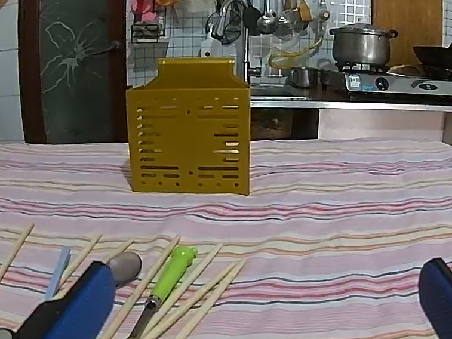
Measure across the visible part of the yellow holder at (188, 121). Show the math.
Real span ~ 15.1 cm
Edge pixels: (127, 125), (249, 126)
Span in the image = sqrt((249 - 127)**2 + (126 - 125)**2) = 122 px
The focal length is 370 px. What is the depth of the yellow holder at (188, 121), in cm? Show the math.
Depth = focal length * real span / span in the image = 370 * 15.1 / 122 = 45.8 cm
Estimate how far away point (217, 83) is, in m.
0.500
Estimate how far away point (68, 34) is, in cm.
162.5
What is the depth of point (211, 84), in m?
0.500
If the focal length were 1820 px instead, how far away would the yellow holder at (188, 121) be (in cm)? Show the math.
Depth = focal length * real span / span in the image = 1820 * 15.1 / 122 = 225.3 cm
